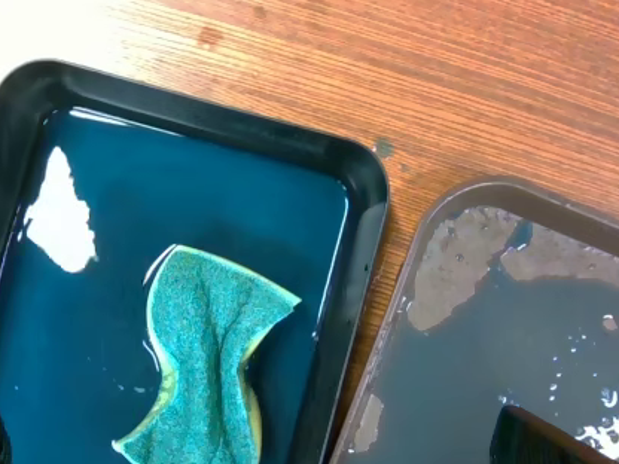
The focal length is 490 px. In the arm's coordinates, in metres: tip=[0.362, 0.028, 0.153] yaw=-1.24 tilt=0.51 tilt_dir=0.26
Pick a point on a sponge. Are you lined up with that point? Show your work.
Sponge: at (207, 372)
Spot straight below the gripper: (240, 348)
Error right in the picture ~ -0.016 m
Error up in the picture ~ -0.012 m
Picture right, in the arm's axes = (cos(yaw), sin(yaw)) = (cos(-1.24), sin(-1.24)) = (0.325, -0.946)
Picture up, in the arm's axes = (-sin(yaw), cos(yaw)) = (0.946, 0.325)
Move = error right * picture right + error up * picture up = -0.016 * (0.325, -0.946) + (-0.012) * (0.946, 0.325) = (-0.017, 0.011) m
Goal = tip + move = (0.362, 0.028) + (-0.017, 0.011) = (0.345, 0.039) m
Distance to move = sqrt((-0.017)**2 + 0.011**2) = 0.02025 m
Lined up (within 0.02 m)? 0.02025 >= 0.02, so no
